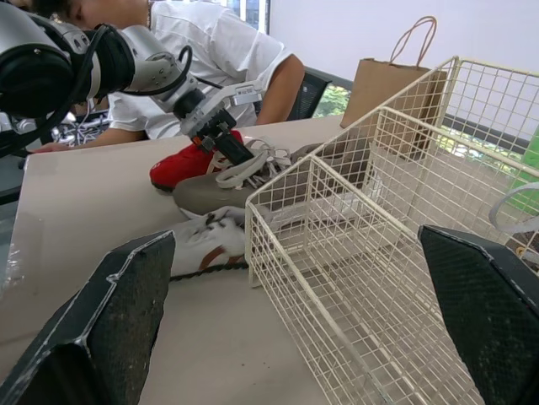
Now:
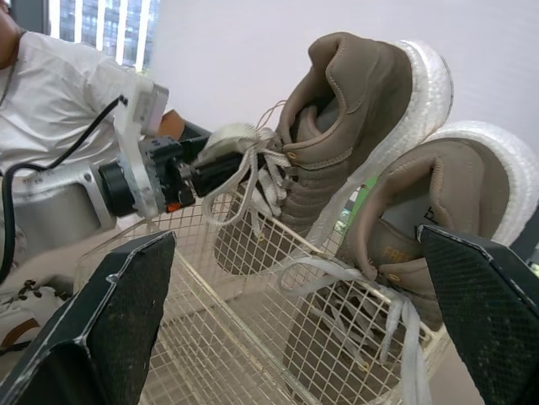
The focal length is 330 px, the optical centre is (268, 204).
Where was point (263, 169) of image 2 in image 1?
moved
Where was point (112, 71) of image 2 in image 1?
[232, 23]
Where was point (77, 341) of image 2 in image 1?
on the gripper
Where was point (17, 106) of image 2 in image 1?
hidden
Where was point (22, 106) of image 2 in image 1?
hidden
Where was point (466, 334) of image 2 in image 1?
on the gripper
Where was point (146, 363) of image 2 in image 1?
on the gripper
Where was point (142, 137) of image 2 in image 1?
moved
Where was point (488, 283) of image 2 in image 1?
on the gripper
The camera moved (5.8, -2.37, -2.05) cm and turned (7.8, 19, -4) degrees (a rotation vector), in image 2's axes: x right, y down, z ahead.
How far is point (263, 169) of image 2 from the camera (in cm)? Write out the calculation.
In image 1: it moved, so can't triangulate
Depth by eye ≈ 27.0 cm
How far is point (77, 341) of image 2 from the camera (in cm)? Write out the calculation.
In image 1: it moves with the camera, so can't triangulate
Depth by eye ≈ 5.6 cm
